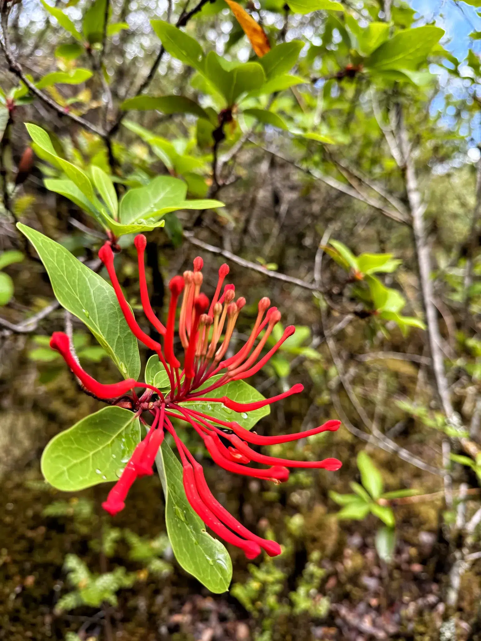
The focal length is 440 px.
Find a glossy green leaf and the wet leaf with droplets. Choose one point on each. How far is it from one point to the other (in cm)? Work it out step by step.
Glossy green leaf: at (88, 300), depth ≈ 12.4 cm
Wet leaf with droplets: at (191, 530), depth ≈ 12.4 cm
Gap across the image ≈ 7.1 cm
Depth gap = 12.4 - 12.4 = 0.0 cm
Distance = √(gap across the image² + depth gap²) = √(7.1² + 0.0²) = 7.1 cm
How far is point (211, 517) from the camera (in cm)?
10.6
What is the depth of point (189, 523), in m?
0.124
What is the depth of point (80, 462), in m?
0.105
